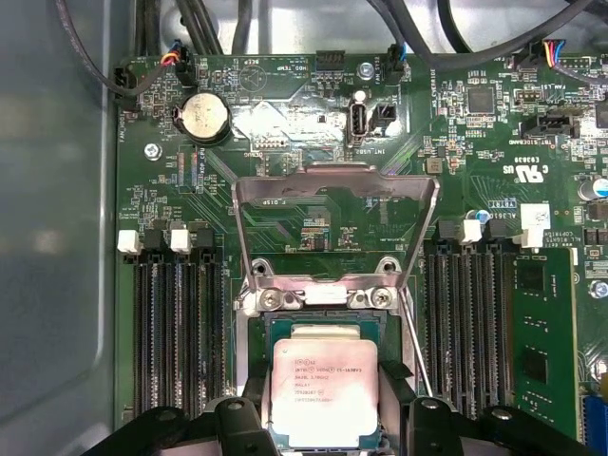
the cpu cover at [332, 195] camera distance	165mm
the round coin battery at [204, 116] depth	161mm
greater camera distance (the spot at pixel [442, 323], the spot at pixel [75, 167])	The spot at pixel [442, 323]
d(the round coin battery at [204, 116], the socket at [413, 351])	134mm
d(the spot at pixel [591, 296], the spot at pixel [113, 380])	211mm
measured depth of the socket at [413, 351]	160mm
the spot at pixel [247, 91] ↔ the cpu cover at [332, 195] distance	60mm
